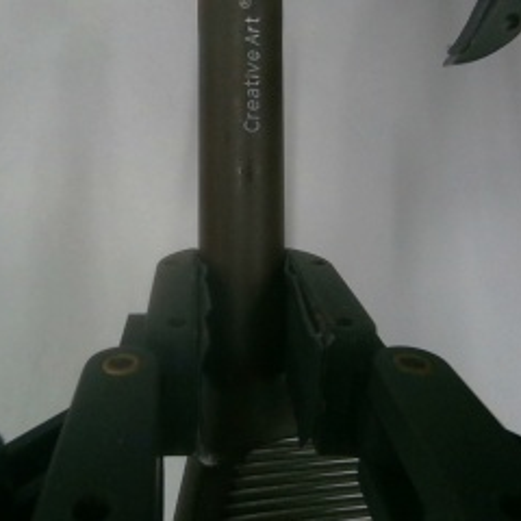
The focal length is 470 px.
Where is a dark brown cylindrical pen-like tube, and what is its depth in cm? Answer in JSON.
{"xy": [242, 198], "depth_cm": 8.0}
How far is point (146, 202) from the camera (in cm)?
18.6
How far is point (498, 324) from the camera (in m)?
0.178
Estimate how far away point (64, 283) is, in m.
0.175
